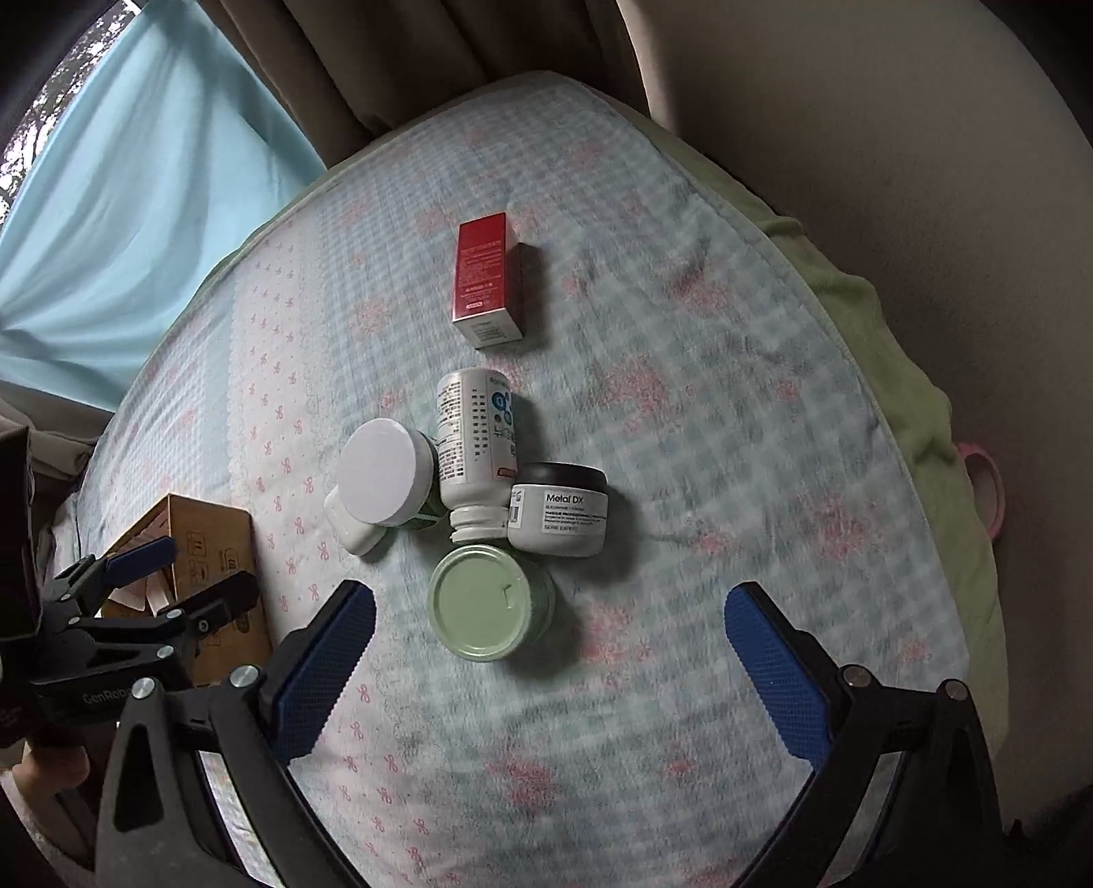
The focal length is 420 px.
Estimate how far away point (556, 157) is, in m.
0.35
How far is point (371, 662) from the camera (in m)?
0.28
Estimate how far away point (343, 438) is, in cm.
32.9
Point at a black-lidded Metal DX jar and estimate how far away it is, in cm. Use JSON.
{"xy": [559, 509], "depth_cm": 21.9}
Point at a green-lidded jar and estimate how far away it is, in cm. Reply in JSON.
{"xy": [488, 600], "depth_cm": 23.1}
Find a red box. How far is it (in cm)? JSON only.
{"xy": [486, 279], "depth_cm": 28.1}
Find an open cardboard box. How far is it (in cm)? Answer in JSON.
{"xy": [205, 553], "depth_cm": 27.9}
